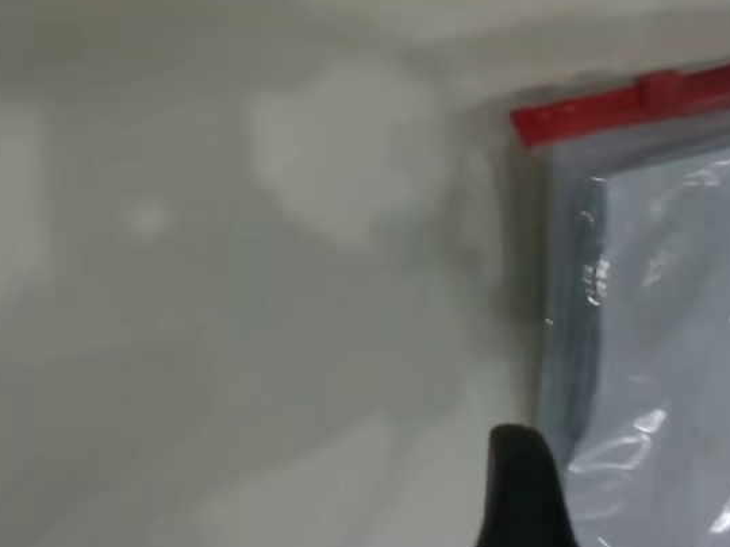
Input: distance camera the surface at (x=429, y=480)
A) 10 inches
B) 7 inches
Output: A) 10 inches
Input: Checking: how far is the surface at (x=327, y=142) from my camera right now?
A) 9 inches
B) 4 inches
Output: A) 9 inches
Input: Under 6.8 inches from the camera, the surface at (x=434, y=413)?
A) Yes
B) No
Output: B) No
